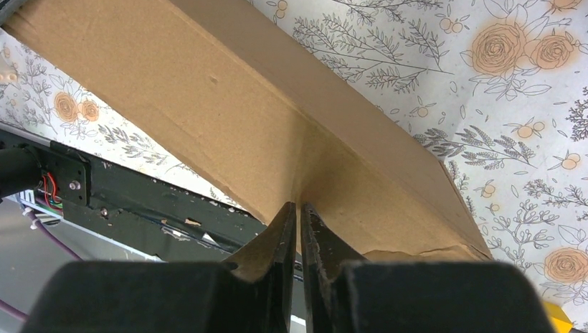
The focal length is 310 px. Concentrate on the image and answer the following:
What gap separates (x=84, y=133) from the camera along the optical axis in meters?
0.421

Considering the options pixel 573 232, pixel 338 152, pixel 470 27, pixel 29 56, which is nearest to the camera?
pixel 338 152

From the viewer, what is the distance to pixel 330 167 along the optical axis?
0.458ft

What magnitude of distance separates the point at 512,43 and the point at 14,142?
0.624 m

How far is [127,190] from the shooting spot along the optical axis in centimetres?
42.7

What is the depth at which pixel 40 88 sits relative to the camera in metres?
0.421

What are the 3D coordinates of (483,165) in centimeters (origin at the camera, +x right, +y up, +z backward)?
(18.0, 0.1, -28.8)

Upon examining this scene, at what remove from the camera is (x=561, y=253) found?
29.1 cm

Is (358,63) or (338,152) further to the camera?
(358,63)

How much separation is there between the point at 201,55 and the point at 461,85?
236mm

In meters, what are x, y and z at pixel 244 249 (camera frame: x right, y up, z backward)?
(-0.014, -0.024, -0.089)

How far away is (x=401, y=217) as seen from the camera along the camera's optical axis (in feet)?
0.452

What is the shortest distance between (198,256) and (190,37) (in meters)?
0.344

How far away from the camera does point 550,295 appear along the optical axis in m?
0.305

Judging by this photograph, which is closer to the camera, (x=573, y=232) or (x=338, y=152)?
(x=338, y=152)

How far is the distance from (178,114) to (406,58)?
0.220 m

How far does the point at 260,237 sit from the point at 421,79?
0.247 meters

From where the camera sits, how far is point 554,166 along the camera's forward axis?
27.2 cm

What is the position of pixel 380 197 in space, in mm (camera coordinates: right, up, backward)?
(39, -14, -138)

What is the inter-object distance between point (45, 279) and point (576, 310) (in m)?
0.753

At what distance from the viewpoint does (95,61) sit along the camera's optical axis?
150 mm

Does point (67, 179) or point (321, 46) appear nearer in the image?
point (321, 46)

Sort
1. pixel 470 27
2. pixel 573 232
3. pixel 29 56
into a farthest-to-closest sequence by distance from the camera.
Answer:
pixel 29 56 → pixel 573 232 → pixel 470 27
